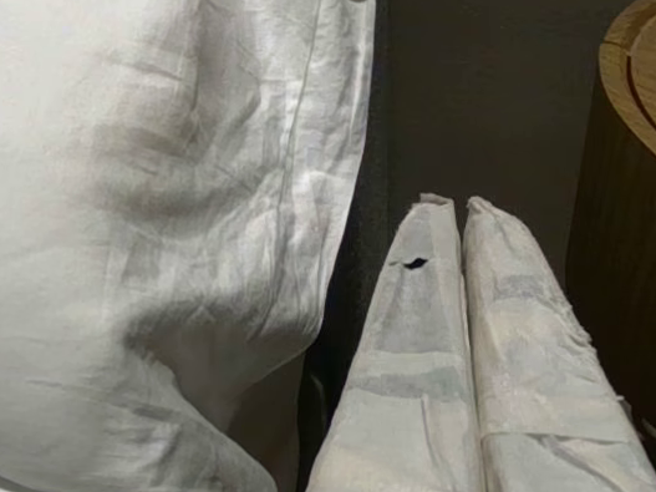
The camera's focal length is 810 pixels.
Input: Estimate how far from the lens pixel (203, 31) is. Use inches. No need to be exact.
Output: 15 inches
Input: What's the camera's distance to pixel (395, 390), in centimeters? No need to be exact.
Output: 9 centimeters
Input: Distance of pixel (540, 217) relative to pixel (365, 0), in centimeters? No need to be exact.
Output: 50 centimeters
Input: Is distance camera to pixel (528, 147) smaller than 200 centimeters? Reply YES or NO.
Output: YES
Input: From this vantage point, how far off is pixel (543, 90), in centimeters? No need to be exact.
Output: 78 centimeters
